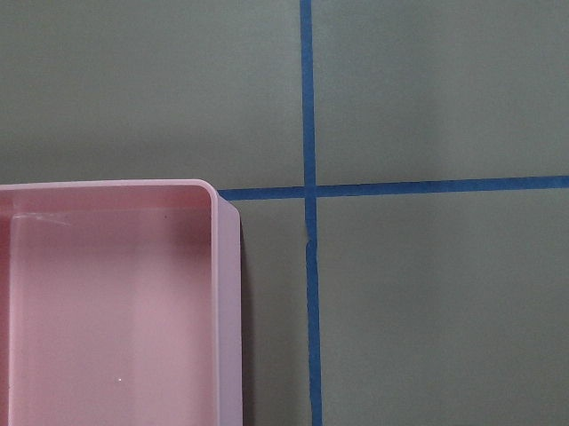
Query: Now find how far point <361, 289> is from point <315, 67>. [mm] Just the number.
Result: 203
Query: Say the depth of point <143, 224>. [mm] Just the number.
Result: 377
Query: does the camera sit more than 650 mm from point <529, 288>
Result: no
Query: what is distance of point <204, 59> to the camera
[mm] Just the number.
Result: 383
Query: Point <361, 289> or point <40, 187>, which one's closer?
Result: point <40, 187>
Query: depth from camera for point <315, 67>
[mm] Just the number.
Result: 371
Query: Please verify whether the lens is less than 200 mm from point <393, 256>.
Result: no
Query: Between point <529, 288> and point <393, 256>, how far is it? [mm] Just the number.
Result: 114
